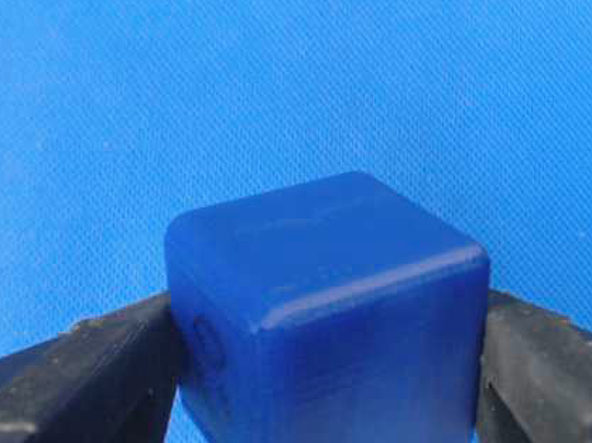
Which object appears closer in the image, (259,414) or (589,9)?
(259,414)

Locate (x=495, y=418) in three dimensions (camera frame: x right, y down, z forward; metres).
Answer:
(0.030, 0.030, 0.137)

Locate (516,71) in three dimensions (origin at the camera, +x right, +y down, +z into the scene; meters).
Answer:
(0.053, -0.036, 0.222)

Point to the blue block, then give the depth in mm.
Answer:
(327,340), 122 mm

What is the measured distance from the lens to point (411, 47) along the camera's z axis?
224 millimetres

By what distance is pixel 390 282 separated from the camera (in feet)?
0.41

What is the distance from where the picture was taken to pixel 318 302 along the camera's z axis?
0.395ft

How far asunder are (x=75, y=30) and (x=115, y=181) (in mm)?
39

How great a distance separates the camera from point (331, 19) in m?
0.23

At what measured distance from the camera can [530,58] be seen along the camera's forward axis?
22.3cm

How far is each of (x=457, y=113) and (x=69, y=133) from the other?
3.60 inches

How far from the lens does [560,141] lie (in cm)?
21.8

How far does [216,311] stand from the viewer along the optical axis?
0.419ft

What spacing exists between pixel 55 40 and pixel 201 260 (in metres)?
0.11

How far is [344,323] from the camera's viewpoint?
4.82 inches

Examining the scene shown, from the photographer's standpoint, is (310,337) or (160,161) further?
(160,161)

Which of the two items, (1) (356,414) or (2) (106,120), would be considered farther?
(2) (106,120)

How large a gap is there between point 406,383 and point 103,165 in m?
0.11
